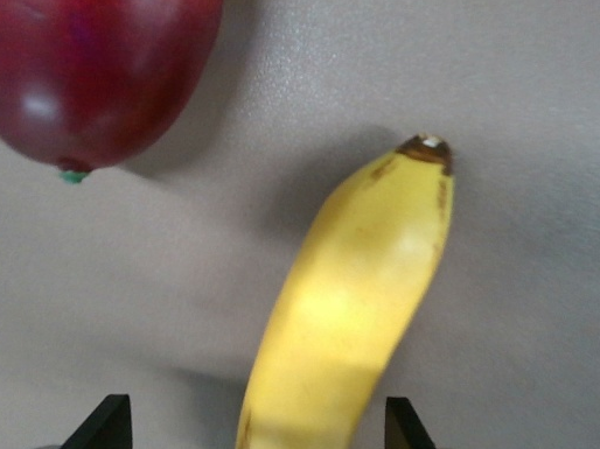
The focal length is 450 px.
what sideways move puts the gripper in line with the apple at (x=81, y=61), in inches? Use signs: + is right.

-1.3

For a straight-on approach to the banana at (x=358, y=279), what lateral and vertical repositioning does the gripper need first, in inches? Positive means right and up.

[1.2, 2.3]

